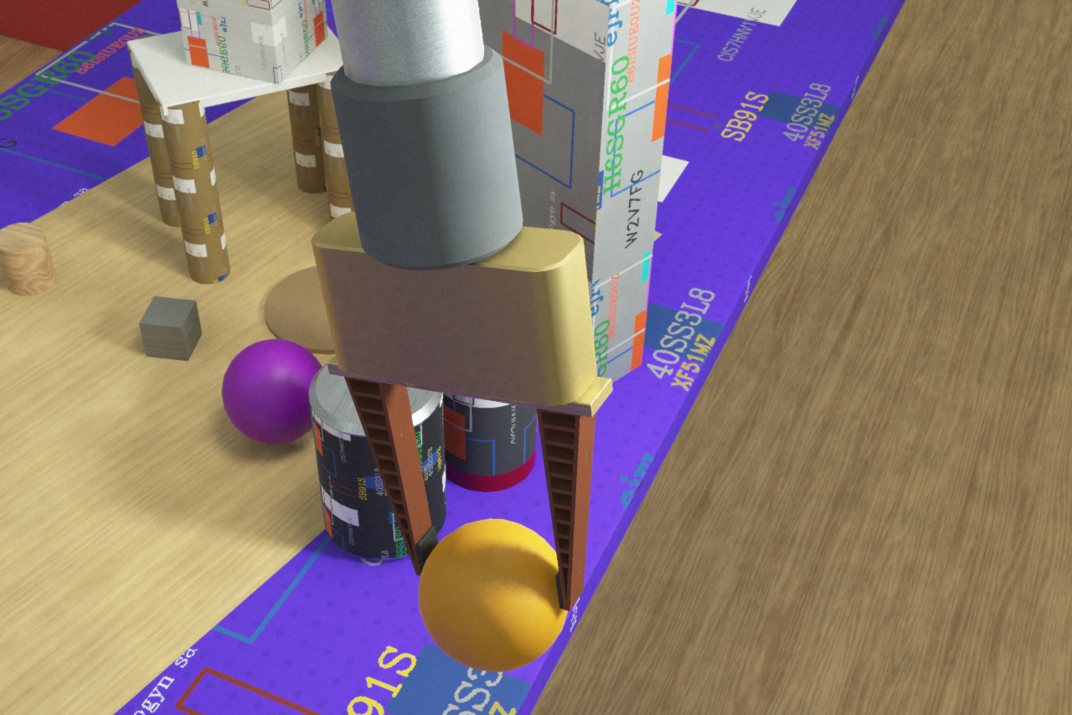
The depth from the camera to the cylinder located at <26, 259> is 0.947 m.
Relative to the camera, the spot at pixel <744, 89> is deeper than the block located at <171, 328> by 0.319 m.
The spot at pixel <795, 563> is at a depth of 2.020 m.
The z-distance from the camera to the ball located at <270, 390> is 0.812 m.
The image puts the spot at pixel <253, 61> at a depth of 0.902 m.
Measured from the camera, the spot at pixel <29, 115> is 1.155 m away.
